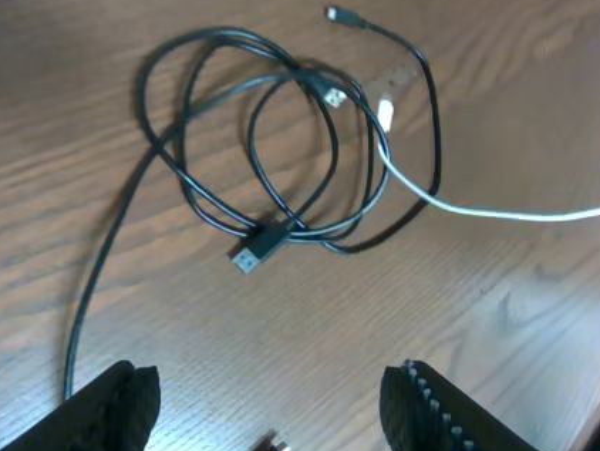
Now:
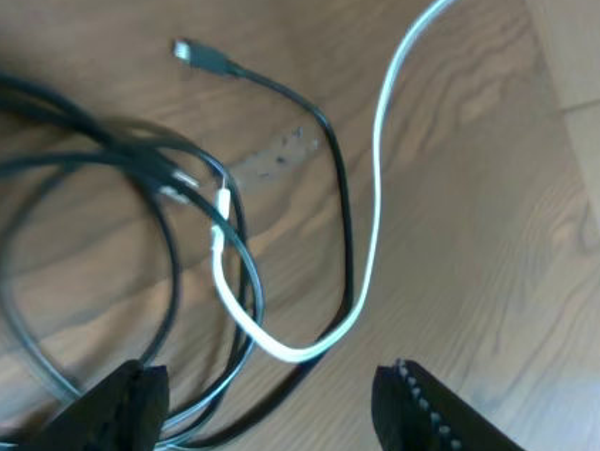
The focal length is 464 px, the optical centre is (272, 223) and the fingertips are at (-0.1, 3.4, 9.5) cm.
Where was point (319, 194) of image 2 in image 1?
[417, 106]
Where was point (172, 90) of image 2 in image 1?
[325, 38]
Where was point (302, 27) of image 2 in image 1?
out of view
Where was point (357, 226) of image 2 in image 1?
[443, 130]
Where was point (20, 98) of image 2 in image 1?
[254, 45]
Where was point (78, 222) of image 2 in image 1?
[283, 114]
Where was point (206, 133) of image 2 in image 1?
[346, 65]
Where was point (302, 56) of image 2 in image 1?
[406, 11]
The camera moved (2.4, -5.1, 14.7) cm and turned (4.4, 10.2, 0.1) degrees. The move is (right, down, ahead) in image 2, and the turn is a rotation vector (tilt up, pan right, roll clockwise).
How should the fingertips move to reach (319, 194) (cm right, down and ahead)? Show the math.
In image 1: (417, 106)
Lens distortion: small
Corrected for the turn = (417, 106) rotated by (-4.4, -10.2, -0.1) degrees = (329, 147)
Disparity in y = 147 − 194 = -47 px
Pixels from centre = 147 − 223 = -76 px
Depth = (focal length × move down − pixels from centre × move ahead) ÷ disparity = (464 × (-5.1) − (-76) × 14.7) ÷ (-47) = (-2366.4 − (-1117.2)) ÷ (-47) = -1249.2 ÷ (-47) = 26.6 cm
Right of the camera = (x − centre x) × depth ÷ focal length = (319 − 272) × 26.6 ÷ 464 = 2.7 cm
Down from the camera = (y − centre y) × depth ÷ focal length = (194 − 223) × 26.6 ÷ 464 = -1.7 cm
From the fingertips = (right, down, depth) − fingertips = (2.7, -1.7, 26.6) − (-0.1, 3.4, 9.5) = (2.8, -5.1, 17.1) cm
Between the fingers? no
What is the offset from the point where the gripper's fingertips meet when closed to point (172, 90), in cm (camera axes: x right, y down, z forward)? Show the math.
In image 1: (325, 38)
Lens distortion: small
Corrected for the turn = (325, 38) rotated by (-4.4, -10.2, -0.1) degrees = (241, 79)
Disparity in x = 241 − 172 = 69 px
Pixels from centre = 241 − 272 = -31 px
Depth = (focal length × move right − pixels from centre × move ahead) ÷ disparity = (464 × 2.4 − (-31) × 14.7) ÷ 69 = (1113.6 − (-455.7)) ÷ 69 = 1569.3 ÷ 69 = 22.7 cm
Right of the camera = (x − centre x) × depth ÷ focal length = (172 − 272) × 22.7 ÷ 464 = -4.9 cm
Down from the camera = (y − centre y) × depth ÷ focal length = (90 − 223) × 22.7 ÷ 464 = -6.5 cm
From the fingertips = (right, down, depth) − fingertips = (-4.9, -6.5, 22.7) − (-0.1, 3.4, 9.5) = (-4.8, -9.9, 13.2) cm
Between the fingers? no
